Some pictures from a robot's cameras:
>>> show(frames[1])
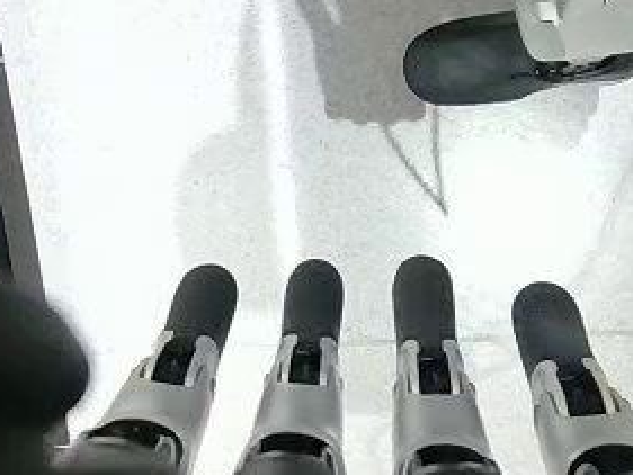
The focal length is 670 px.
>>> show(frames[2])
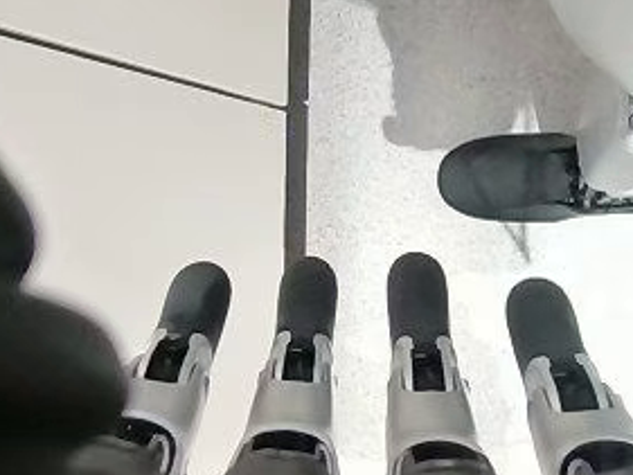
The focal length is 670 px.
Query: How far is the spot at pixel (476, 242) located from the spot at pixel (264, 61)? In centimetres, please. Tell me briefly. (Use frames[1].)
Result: I'd say 23.4 centimetres.
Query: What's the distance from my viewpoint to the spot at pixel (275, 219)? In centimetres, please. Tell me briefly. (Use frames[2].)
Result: Approximately 49.9 centimetres.
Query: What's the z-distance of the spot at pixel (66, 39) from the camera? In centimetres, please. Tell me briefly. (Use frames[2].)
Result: It's roughly 29.2 centimetres from the lens.
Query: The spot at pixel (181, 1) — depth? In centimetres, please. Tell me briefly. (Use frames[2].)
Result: The camera is 37.0 centimetres from the spot at pixel (181, 1).
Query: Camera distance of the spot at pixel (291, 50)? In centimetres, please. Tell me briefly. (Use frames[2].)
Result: Estimated at 52.7 centimetres.
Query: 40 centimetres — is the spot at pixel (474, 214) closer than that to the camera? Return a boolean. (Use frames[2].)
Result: False
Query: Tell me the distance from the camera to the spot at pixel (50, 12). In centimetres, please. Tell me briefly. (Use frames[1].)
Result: The depth is 60.2 centimetres.
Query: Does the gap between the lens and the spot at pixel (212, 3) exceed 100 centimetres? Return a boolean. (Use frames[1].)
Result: False
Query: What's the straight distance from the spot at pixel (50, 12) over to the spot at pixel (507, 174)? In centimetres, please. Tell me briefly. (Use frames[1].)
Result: Somewhere around 41.8 centimetres.
